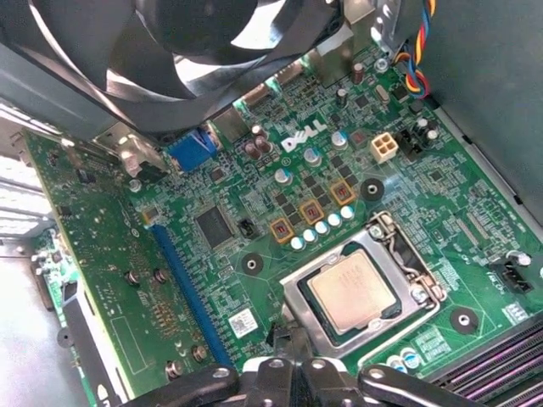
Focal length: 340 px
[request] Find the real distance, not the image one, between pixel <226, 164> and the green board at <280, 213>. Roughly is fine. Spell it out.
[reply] Four centimetres
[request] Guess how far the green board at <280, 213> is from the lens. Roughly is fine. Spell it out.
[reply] Nineteen centimetres
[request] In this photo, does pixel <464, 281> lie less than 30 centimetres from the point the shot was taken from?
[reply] Yes
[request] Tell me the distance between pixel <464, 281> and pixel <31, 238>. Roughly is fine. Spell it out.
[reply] Twenty-six centimetres
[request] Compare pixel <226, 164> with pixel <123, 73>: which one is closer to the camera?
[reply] Pixel <123, 73>
